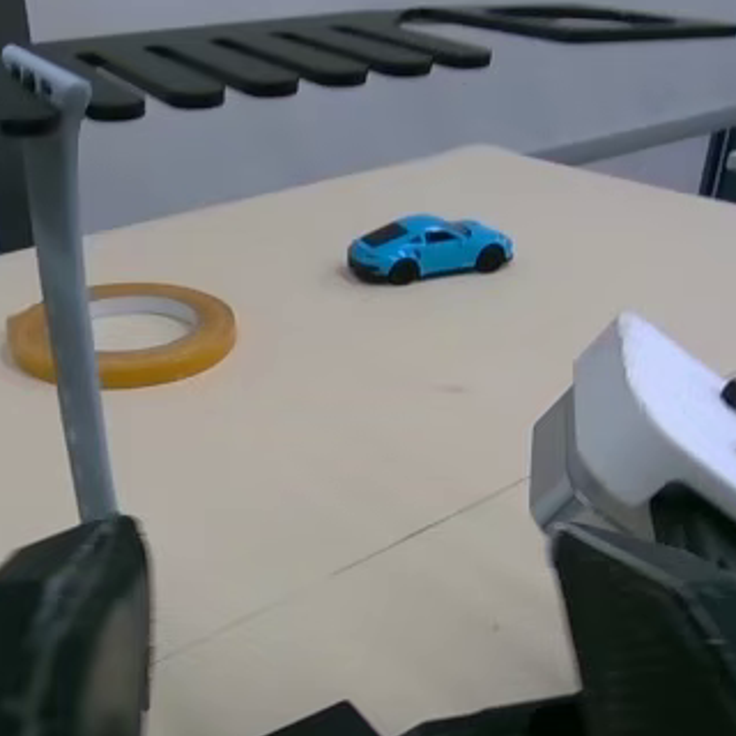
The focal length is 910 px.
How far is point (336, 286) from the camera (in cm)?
52.9
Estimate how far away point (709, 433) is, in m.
0.13
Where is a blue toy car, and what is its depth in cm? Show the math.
Position in the image: (412, 247)
Endpoints: (347, 257), (505, 237)
Size in the image = sqrt((505 - 347)**2 + (257 - 237)**2) = 159 px
Actual size ~ 9.8 cm
Depth = focal length * actual size / size in the image = 910 * 9.8 / 159 = 56.1 cm
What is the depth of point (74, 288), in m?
0.11
